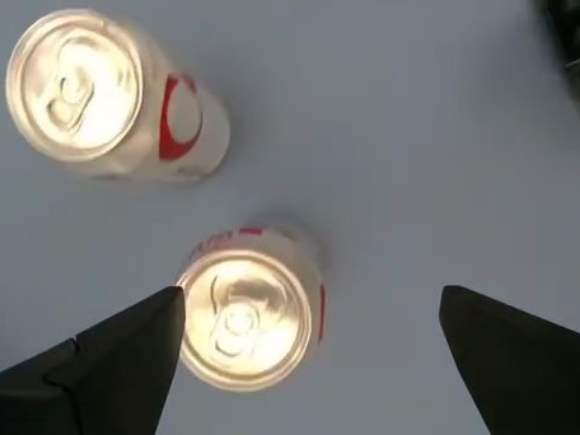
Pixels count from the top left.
Suppose the picture were reflected as in a mirror. Where would the gripper sit relative to the silver-topped can at (122, 118), right or left? -> left
Suppose the gripper grabbed at its current spot and missed the silver-topped can at (122, 118); from the camera's view, was the silver-topped can at (122, 118) to the right or left of the miss? -> left
If you scatter-plot the objects' pixel coordinates on matplotlib's default y-up axes without inverting them, which of the silver-topped can at (122, 118) or the Diet Coke can at (249, 281) is plotted higher? -> the Diet Coke can
